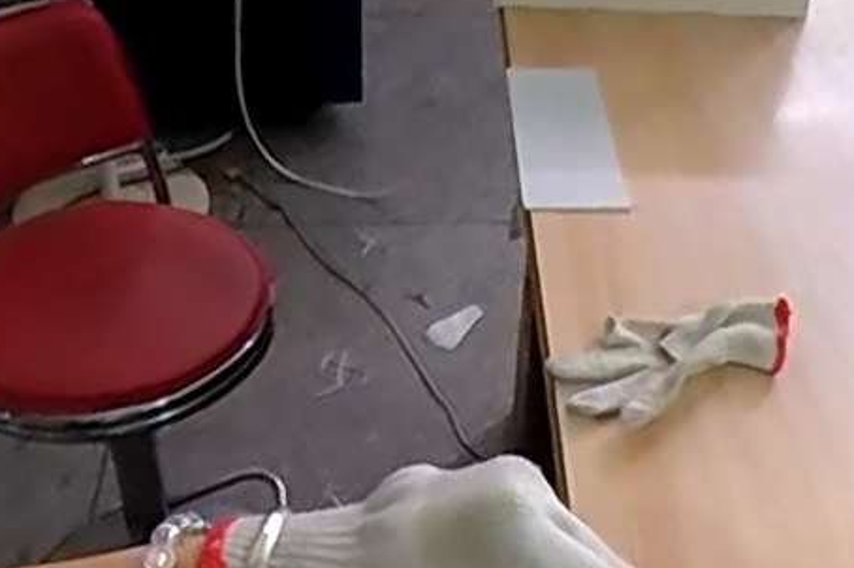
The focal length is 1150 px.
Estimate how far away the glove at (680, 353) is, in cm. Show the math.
Edge pixels: (549, 375), (788, 345)
Actual size ≈ 18.0 cm
Size in the image = √((788 - 549)² + (375 - 345)²) = 241 px
Depth = focal length × actual size / size in the image = 1150 × 18.0 / 241 = 85.9 cm
